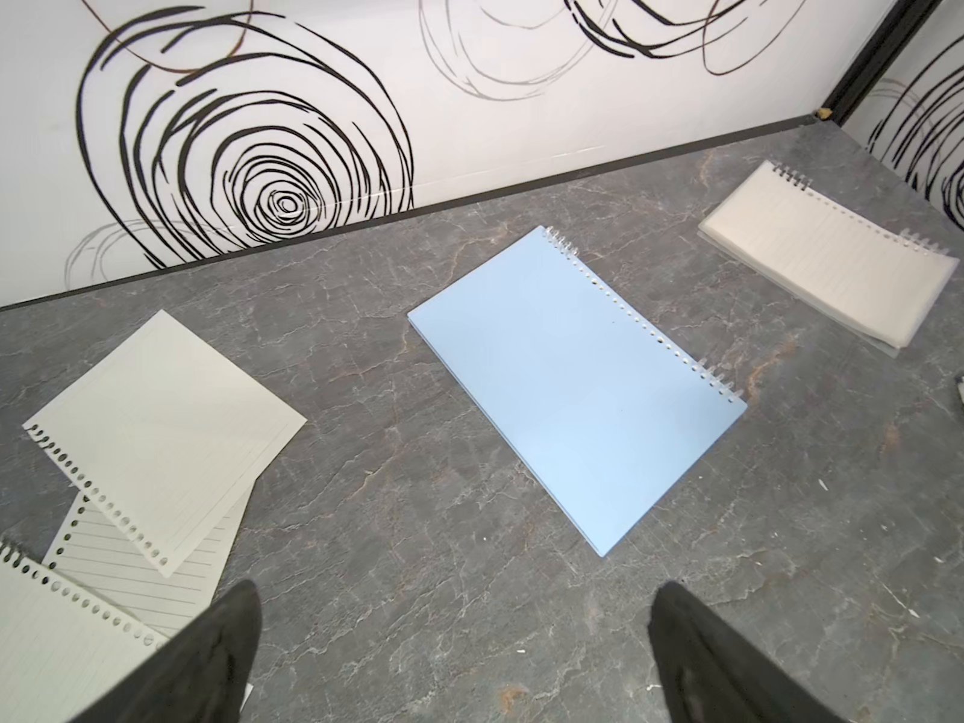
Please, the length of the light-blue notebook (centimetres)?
26.3 centimeters.
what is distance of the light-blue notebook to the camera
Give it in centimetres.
The light-blue notebook sits about 36.3 centimeters away.
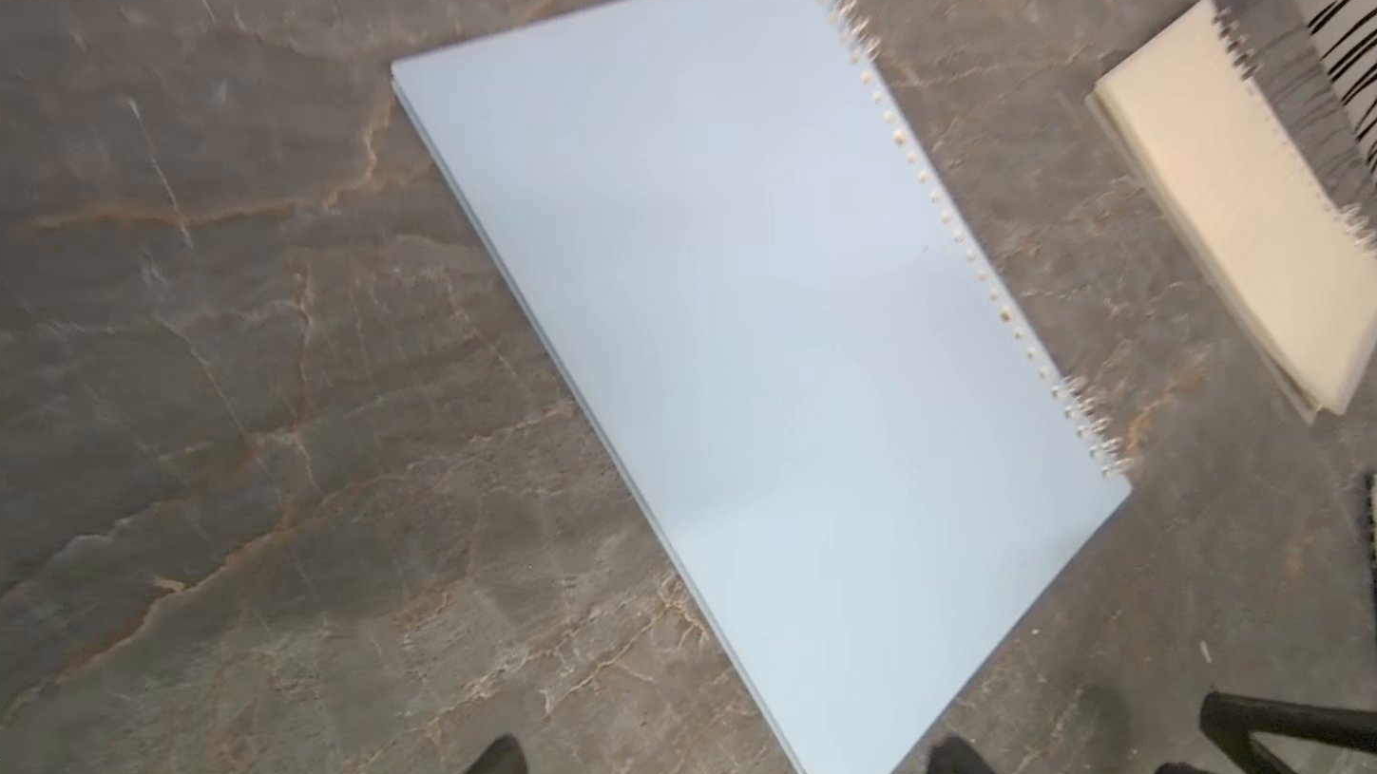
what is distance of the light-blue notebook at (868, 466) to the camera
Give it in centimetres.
The light-blue notebook at (868, 466) sits about 23.6 centimeters away.
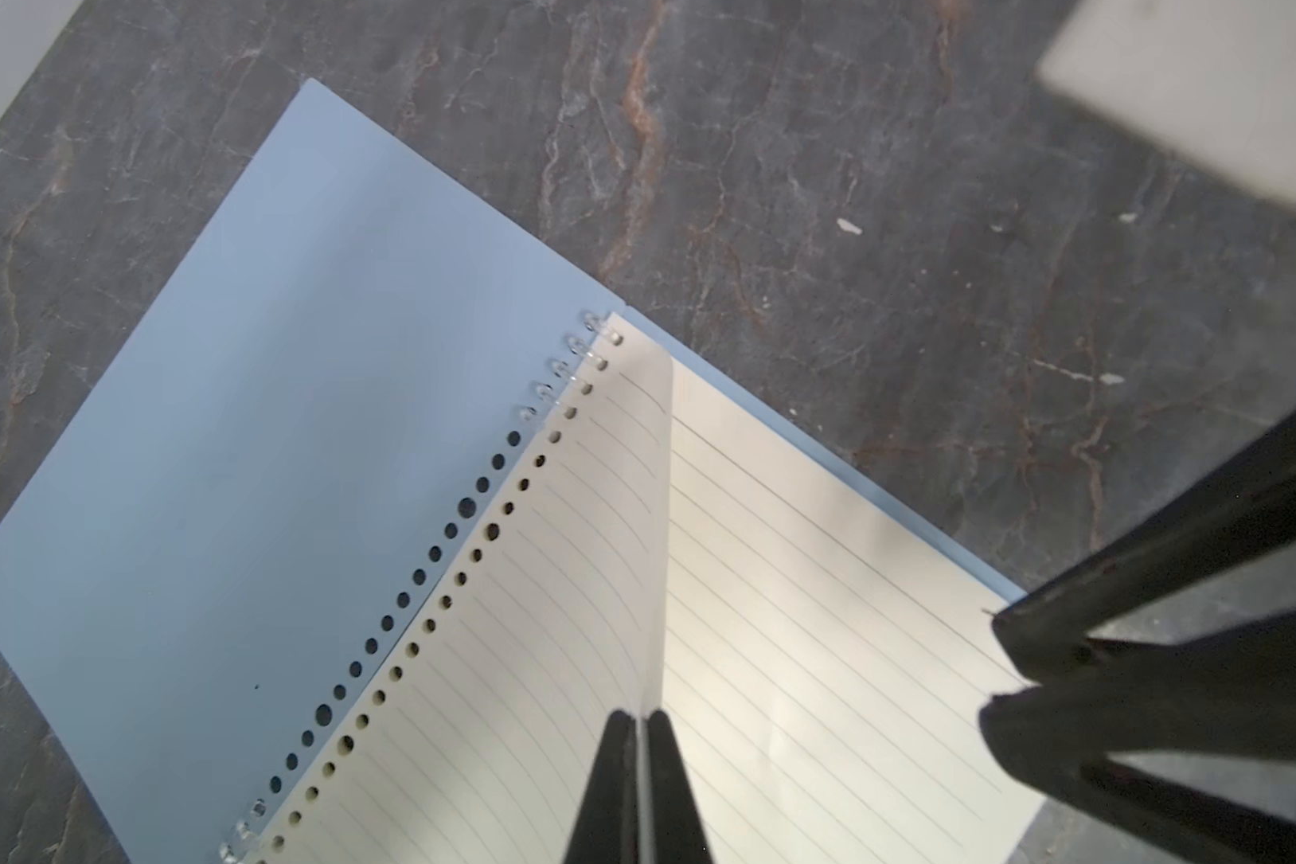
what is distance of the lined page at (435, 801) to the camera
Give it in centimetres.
The lined page at (435, 801) sits about 18.2 centimeters away.
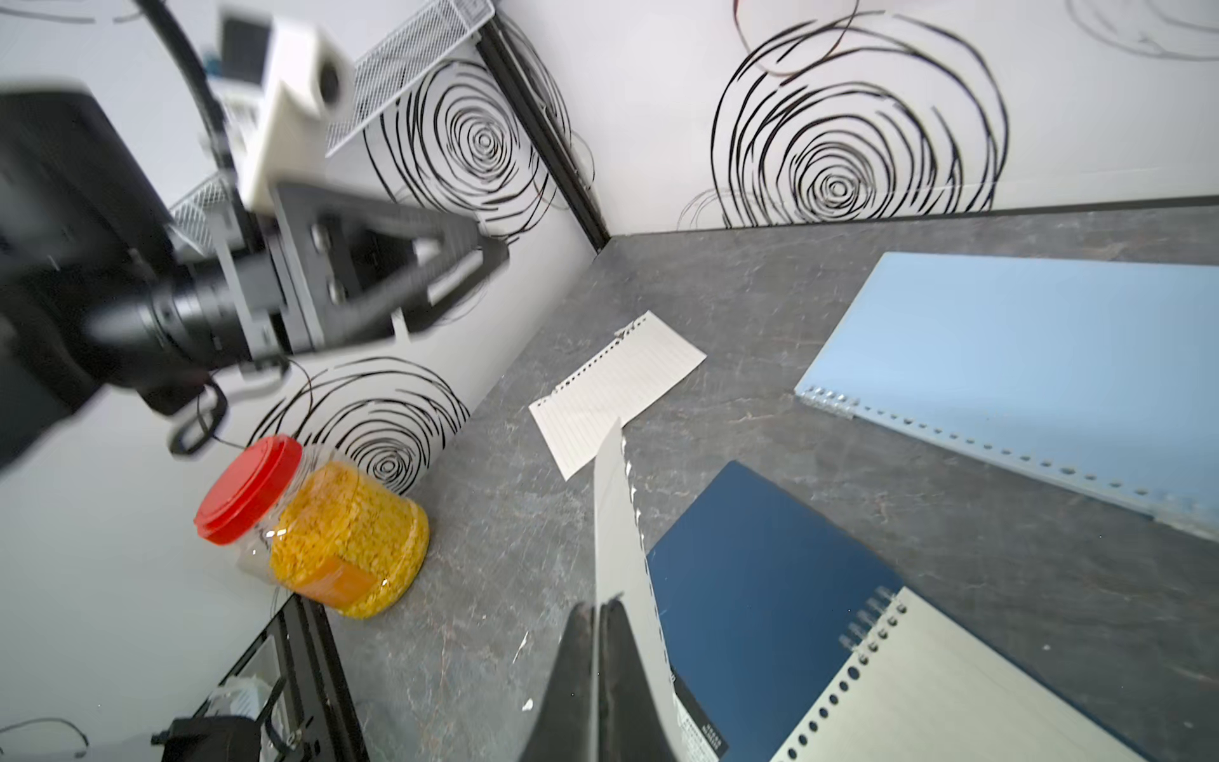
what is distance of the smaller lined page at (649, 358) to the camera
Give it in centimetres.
The smaller lined page at (649, 358) sits about 52.9 centimeters away.
